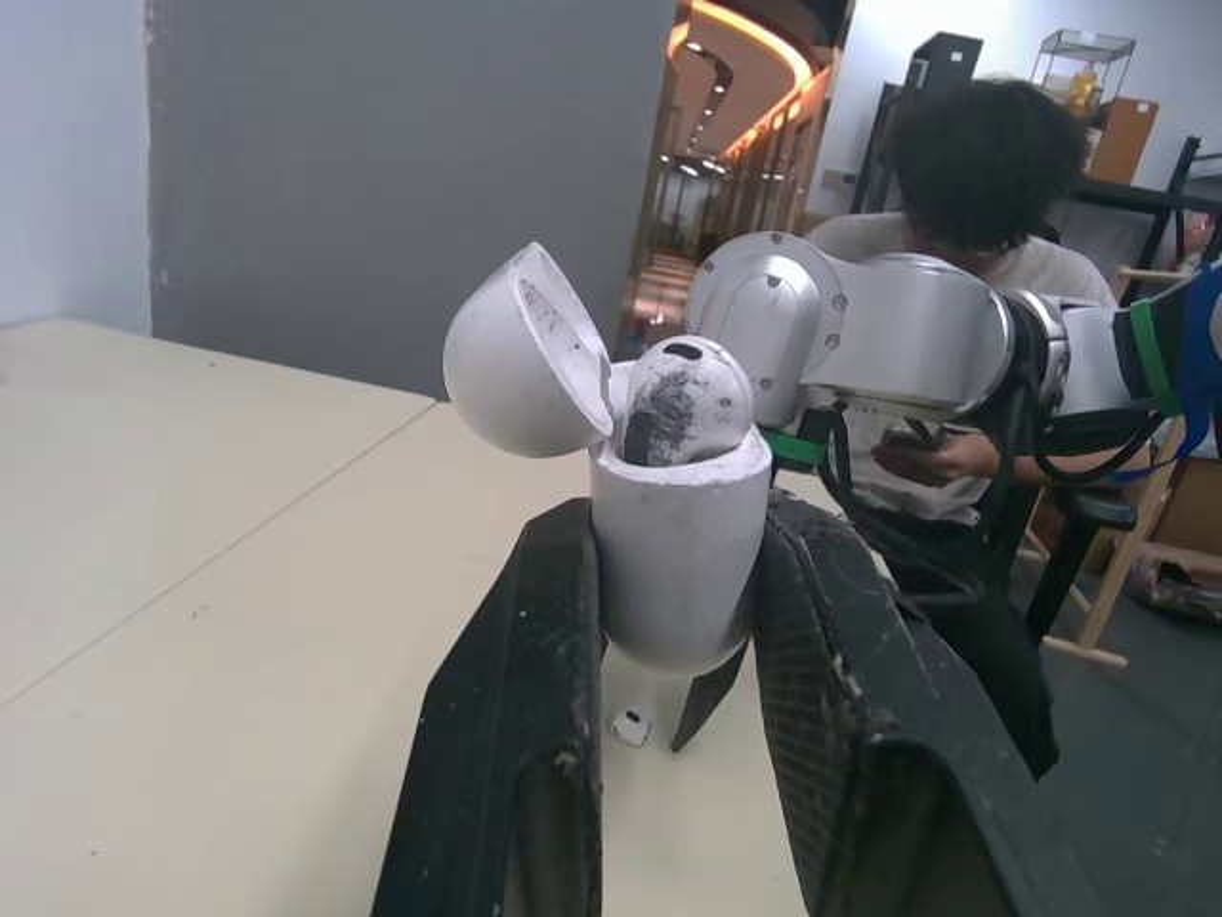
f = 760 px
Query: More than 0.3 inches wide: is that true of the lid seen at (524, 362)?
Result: yes
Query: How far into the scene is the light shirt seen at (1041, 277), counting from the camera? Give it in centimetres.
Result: That's 101.6 centimetres.
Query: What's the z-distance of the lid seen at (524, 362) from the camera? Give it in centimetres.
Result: Estimated at 7.5 centimetres.
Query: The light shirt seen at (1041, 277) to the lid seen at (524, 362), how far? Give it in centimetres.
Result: Just about 113.9 centimetres.
